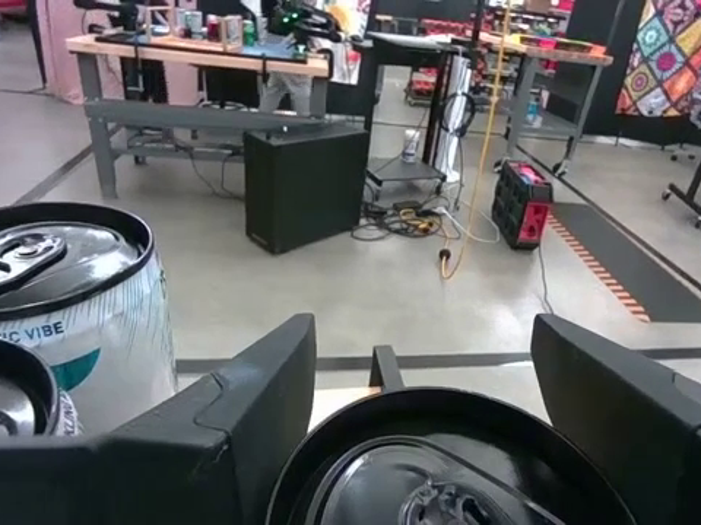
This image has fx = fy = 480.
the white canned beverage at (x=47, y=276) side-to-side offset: 89mm to the left.
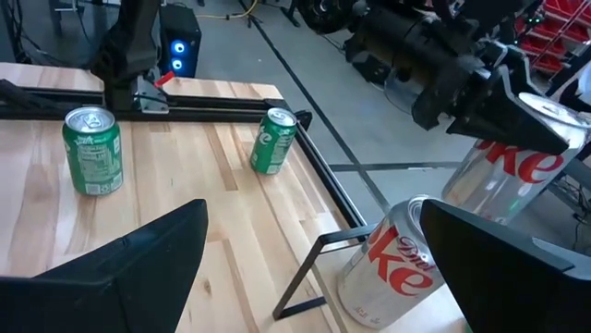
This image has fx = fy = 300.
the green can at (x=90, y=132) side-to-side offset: 264mm to the left.
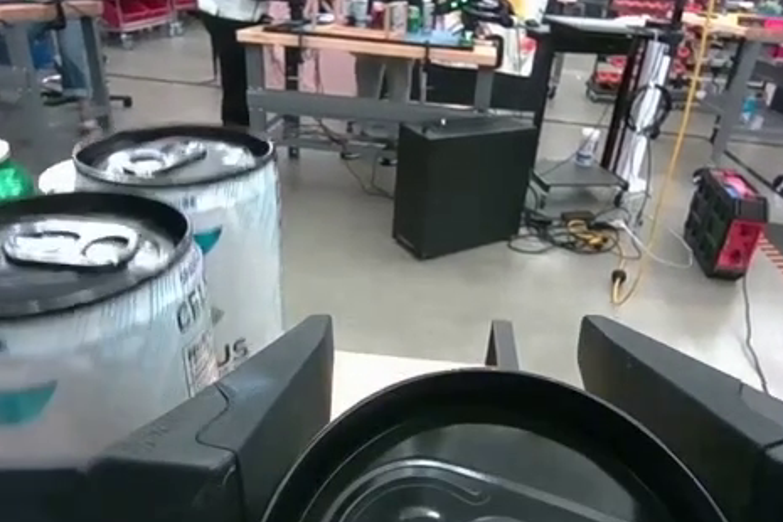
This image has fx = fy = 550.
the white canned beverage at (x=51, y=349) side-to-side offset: 75mm to the left.
